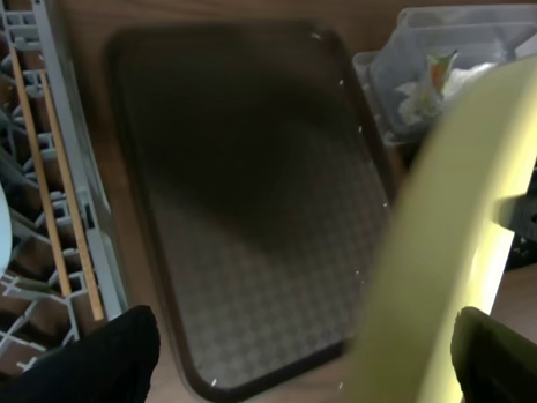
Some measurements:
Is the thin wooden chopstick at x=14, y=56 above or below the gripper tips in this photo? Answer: In the photo, the thin wooden chopstick at x=14, y=56 is above the gripper tips.
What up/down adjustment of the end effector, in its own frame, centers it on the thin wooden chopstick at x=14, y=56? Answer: Move the gripper 3.6 centimeters up.
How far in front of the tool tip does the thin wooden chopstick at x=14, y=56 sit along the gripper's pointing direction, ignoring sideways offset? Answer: 29.8 centimeters in the pointing direction.
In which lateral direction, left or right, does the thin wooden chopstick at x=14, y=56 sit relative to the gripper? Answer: It's left for the thin wooden chopstick at x=14, y=56.
